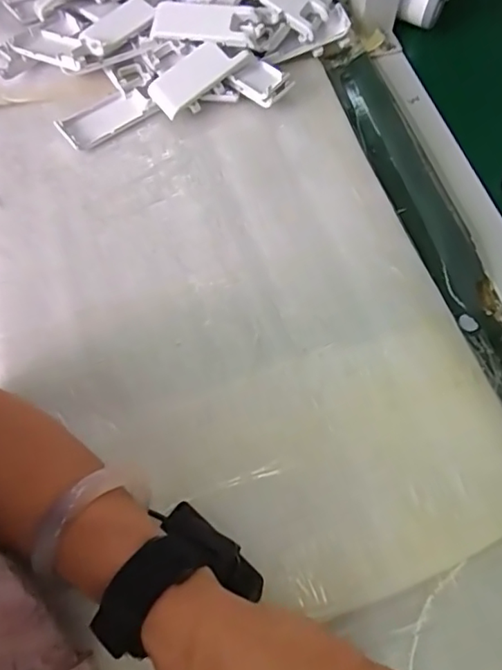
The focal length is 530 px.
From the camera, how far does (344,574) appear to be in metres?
0.352

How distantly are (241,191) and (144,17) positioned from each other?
8.23 inches

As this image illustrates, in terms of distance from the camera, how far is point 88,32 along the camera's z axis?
50.9cm

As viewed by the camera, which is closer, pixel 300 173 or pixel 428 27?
pixel 300 173

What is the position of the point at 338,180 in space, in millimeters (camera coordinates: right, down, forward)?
(80, -142, 475)

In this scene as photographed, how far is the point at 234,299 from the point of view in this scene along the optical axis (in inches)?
16.86

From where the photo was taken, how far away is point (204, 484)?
0.367 meters

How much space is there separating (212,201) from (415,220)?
7.06 inches

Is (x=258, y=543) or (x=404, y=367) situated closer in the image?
(x=258, y=543)

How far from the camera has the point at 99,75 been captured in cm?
51.2

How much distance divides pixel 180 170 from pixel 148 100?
0.265 feet

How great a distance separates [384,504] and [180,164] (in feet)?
1.095

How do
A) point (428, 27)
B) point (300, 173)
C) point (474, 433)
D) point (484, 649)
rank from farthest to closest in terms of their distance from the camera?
point (428, 27) > point (300, 173) > point (474, 433) > point (484, 649)

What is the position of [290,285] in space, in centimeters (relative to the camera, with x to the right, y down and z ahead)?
(3.3, -4.1, 43.4)

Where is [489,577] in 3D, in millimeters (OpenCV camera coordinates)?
(155, 155, 350)

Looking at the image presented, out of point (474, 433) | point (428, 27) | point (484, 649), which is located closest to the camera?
point (484, 649)

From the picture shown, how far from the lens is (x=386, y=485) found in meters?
0.368

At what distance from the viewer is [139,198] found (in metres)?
0.465

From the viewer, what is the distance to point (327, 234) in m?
0.453

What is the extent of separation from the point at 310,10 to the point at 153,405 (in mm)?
414

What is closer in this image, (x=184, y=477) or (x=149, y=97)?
(x=184, y=477)

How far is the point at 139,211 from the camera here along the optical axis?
46.3 centimetres
